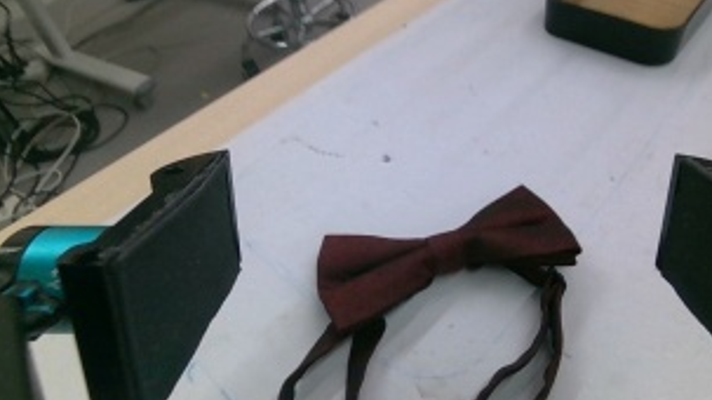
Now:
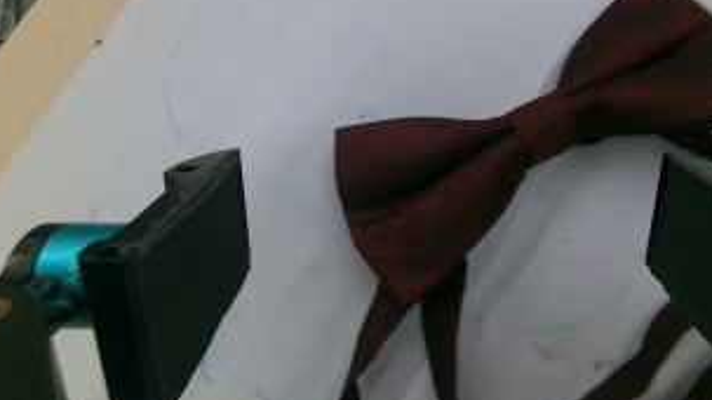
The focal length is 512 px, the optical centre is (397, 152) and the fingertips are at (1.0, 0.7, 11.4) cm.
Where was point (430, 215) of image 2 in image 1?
[369, 282]
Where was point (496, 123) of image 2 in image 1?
[419, 241]
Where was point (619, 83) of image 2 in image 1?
[490, 231]
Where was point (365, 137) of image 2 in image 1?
[341, 240]
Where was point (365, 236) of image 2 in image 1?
[327, 293]
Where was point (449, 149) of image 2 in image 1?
[390, 250]
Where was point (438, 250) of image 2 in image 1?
[370, 301]
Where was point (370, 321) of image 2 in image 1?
[316, 345]
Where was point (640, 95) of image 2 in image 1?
[500, 237]
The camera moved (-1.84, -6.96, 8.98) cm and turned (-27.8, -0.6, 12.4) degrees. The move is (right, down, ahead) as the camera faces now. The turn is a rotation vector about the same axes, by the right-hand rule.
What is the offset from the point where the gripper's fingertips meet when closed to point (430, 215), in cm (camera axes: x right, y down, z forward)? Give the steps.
Same point in image 1: (369, 282)
Lens distortion: small
Without the rotation = (369, 282) rotated by (27.8, 0.6, -12.4) degrees = (376, 33)
Parallax in y = 33 − 215 = -182 px
Pixels from centre = 33 − 152 = -119 px
Depth = (focal length × move down − pixels from centre × move ahead) / parallax = (512 × (-6.96) − (-119) × 8.98) / (-182) = (-3563.52 − (-1068.62)) / (-182) = -2494.9 / (-182) = 13.7 cm
Right of the camera = (x − centre x) × depth / focal length = (430 − 397) × 13.7 / 512 = 0.9 cm
Down from the camera = (y − centre y) × depth / focal length = (215 − 152) × 13.7 / 512 = 1.7 cm
Offset = (right, down, depth) − fingertips = (0.9, 1.7, 13.7) − (1.0, 0.7, 11.4) = (-0.1, 1.0, 2.3) cm
Between the fingers? no
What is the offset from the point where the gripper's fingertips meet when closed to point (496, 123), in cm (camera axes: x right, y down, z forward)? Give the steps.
Same point in image 1: (419, 241)
Lens distortion: small
Without the rotation = (419, 241) rotated by (27.8, 0.6, -12.4) degrees = (417, -20)
Parallax in y = -20 − 123 = -143 px
Pixels from centre = -20 − 152 = -172 px
Depth = (focal length × move down − pixels from centre × move ahead) / parallax = (512 × (-6.96) − (-172) × 8.98) / (-143) = (-3563.52 − (-1544.56)) / (-143) = -2018.96 / (-143) = 14.1 cm
Right of the camera = (x − centre x) × depth / focal length = (496 − 397) × 14.1 / 512 = 2.7 cm
Down from the camera = (y − centre y) × depth / focal length = (123 − 152) × 14.1 / 512 = -0.8 cm
Offset = (right, down, depth) − fingertips = (2.7, -0.8, 14.1) − (1.0, 0.7, 11.4) = (1.7, -1.5, 2.7) cm
Between the fingers? no
